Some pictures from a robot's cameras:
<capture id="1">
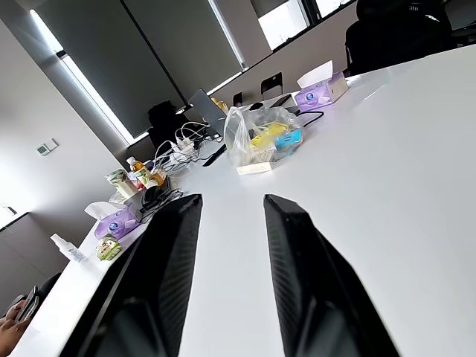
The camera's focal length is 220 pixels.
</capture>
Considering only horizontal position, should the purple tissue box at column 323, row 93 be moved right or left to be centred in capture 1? left
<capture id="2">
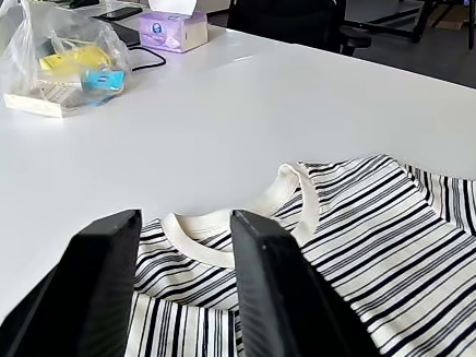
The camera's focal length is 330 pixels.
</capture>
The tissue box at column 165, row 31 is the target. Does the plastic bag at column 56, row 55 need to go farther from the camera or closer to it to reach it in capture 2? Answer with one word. farther
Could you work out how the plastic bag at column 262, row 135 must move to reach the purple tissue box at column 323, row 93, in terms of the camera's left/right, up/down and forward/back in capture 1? right: 19.2 cm, then up: 15.3 cm, then forward: 11.1 cm
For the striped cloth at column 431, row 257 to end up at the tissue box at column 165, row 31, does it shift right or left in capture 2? left
